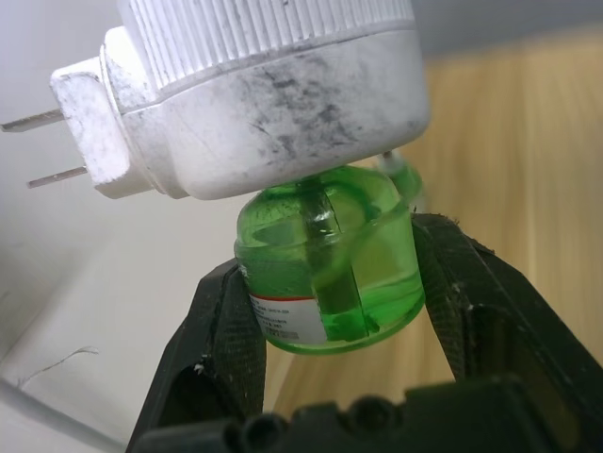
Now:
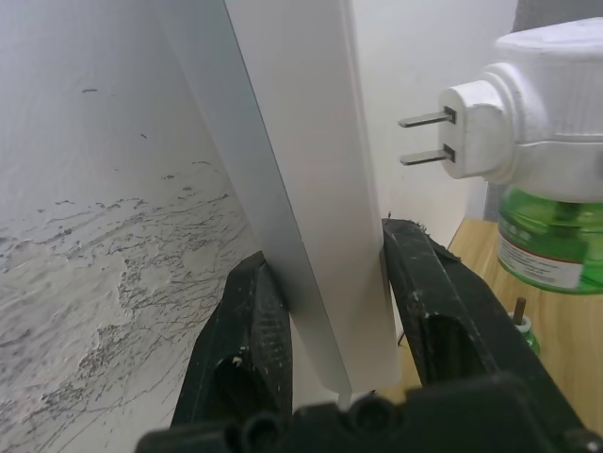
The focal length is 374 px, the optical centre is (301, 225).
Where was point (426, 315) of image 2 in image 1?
on the gripper
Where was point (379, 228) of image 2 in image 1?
moved
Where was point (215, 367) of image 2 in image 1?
on the gripper
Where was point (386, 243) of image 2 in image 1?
on the gripper
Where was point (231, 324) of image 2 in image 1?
on the gripper
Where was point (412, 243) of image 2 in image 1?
on the gripper
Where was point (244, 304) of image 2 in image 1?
on the gripper
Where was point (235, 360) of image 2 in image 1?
on the gripper
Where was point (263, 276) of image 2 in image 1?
on the gripper
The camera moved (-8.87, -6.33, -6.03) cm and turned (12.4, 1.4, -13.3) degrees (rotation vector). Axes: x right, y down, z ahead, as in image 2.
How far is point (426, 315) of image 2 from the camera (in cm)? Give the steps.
Match in image 1: it moves with the camera, so can't triangulate
Depth by eye ≈ 6.2 cm
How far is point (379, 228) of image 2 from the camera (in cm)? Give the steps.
Match in image 1: it moved, so can't triangulate
Depth by eye ≈ 8.2 cm
